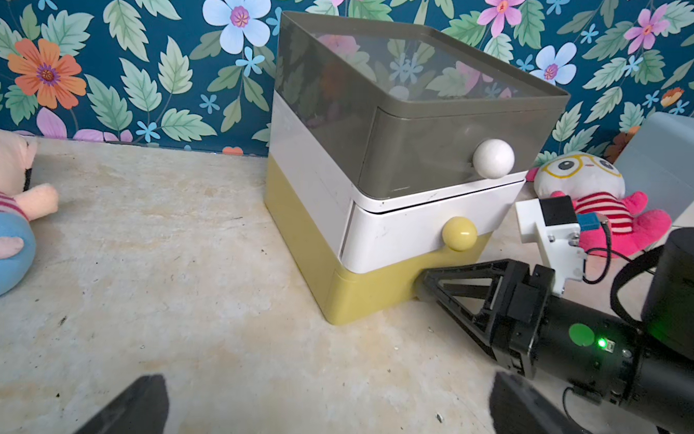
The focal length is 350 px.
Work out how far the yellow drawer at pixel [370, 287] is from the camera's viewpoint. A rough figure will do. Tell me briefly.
The yellow drawer at pixel [370, 287] has a depth from the camera of 32 centimeters.
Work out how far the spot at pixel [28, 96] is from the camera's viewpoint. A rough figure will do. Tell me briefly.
The spot at pixel [28, 96] has a depth from the camera of 45 centimeters.
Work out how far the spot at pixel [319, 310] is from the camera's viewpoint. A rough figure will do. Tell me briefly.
The spot at pixel [319, 310] has a depth from the camera of 35 centimeters.
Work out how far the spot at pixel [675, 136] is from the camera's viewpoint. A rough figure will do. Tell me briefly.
The spot at pixel [675, 136] has a depth from the camera of 51 centimeters.
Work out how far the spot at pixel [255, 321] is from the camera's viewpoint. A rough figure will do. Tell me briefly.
The spot at pixel [255, 321] has a depth from the camera of 33 centimeters.
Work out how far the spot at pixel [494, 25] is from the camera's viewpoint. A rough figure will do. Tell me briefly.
The spot at pixel [494, 25] has a depth from the camera of 52 centimeters.
